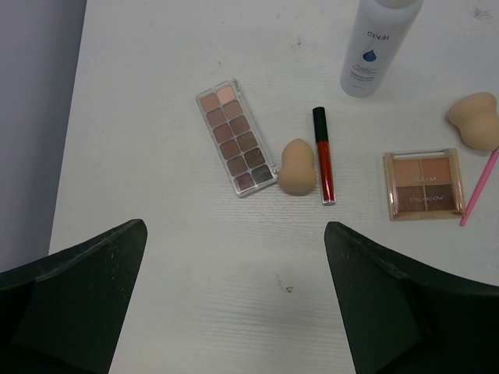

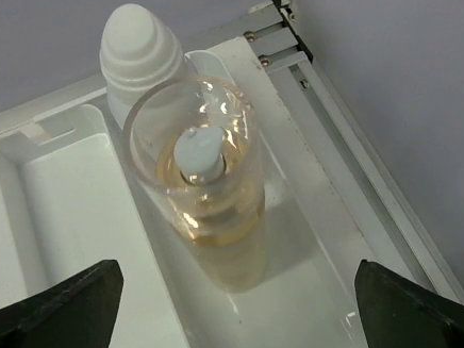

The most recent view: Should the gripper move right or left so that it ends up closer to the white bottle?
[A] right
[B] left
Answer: [B] left
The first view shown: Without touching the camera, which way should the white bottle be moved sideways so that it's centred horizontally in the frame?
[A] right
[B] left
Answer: [B] left
